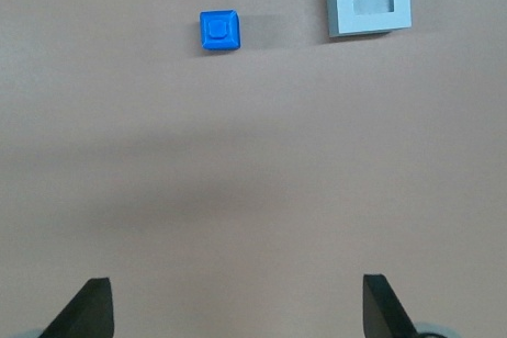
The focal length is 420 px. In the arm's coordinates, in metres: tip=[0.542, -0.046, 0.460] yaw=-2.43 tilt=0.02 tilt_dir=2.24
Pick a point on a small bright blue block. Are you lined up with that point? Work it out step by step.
Small bright blue block: pixel (217, 25)
Where the gripper would land: (263, 118)
Offset right in the picture ≈ -0.052 m
Offset up in the picture ≈ 0.125 m
Picture right, in the arm's axes = (cos(yaw), sin(yaw)) = (cos(-2.43), sin(-2.43)) = (-0.757, -0.653)
Picture up, in the arm's axes = (-sin(yaw), cos(yaw)) = (0.653, -0.757)
Move = offset right × picture right + offset up × picture up = -0.052 × (-0.757, -0.653) + 0.125 × (0.653, -0.757) = (0.121, -0.061) m
New position = tip + move = (0.542, -0.046) + (0.121, -0.061) = (0.663, -0.107) m
Length of the move = √(0.121² + (-0.061)²) = 0.136 m
Lined up (within 0.02 m)? 0.136 ≥ 0.02, so no
